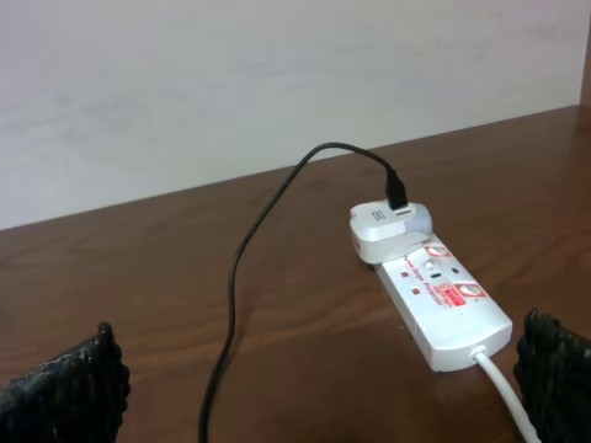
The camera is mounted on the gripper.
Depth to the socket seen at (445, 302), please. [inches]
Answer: 11.6 in
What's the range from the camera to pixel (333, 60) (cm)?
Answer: 56.0 cm
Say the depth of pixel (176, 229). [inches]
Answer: 20.5 in
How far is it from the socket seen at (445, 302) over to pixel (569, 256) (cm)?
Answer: 14.6 cm
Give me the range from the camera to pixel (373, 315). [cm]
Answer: 33.1 cm
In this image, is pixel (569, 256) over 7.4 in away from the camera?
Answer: Yes
